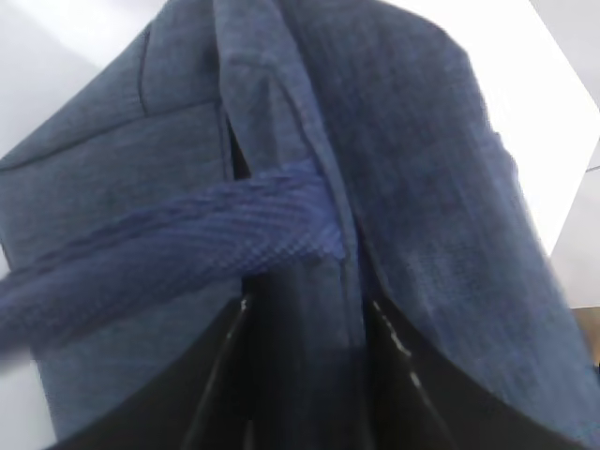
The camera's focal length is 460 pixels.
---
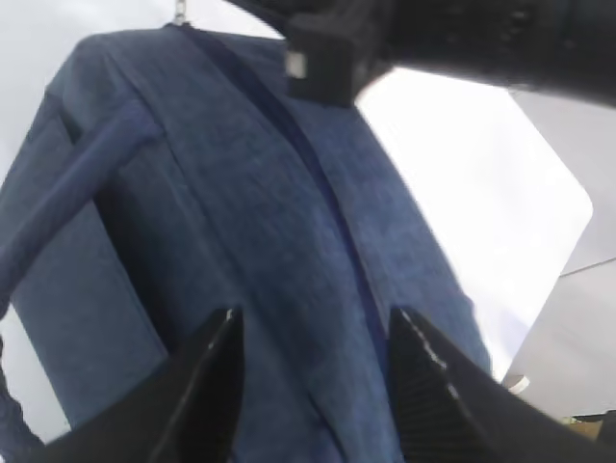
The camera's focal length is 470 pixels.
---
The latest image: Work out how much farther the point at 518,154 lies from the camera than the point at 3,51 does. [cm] 25.0 centimeters
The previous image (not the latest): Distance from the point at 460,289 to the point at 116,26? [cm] 21.6 centimeters
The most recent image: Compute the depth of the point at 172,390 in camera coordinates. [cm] 7.9 centimeters
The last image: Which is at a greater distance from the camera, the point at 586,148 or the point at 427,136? The point at 586,148
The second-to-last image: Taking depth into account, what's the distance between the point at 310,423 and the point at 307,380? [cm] 0.9 centimeters
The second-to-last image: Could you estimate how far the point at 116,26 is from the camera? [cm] 24.0 centimeters
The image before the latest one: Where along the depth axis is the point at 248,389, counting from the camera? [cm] 10.7 centimeters
